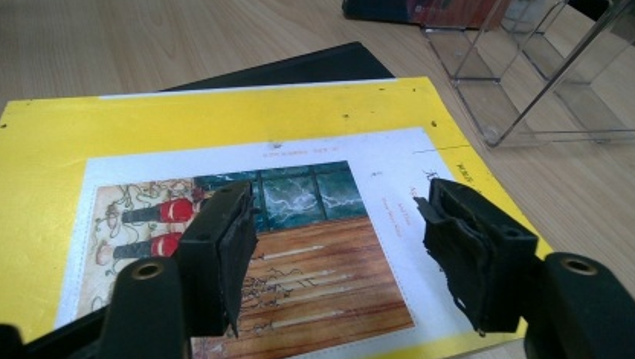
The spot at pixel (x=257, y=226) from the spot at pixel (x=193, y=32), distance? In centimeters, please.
Roughly 22.8 centimeters.

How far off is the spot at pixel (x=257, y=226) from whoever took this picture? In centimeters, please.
Roughly 13.7 centimeters.

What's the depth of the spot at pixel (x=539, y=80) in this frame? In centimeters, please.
Roughly 31.4 centimeters.

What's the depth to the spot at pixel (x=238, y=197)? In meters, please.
Roughly 0.087 meters.

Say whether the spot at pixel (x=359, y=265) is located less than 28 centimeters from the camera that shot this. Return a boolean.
True

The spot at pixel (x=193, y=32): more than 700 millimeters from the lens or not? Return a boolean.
False

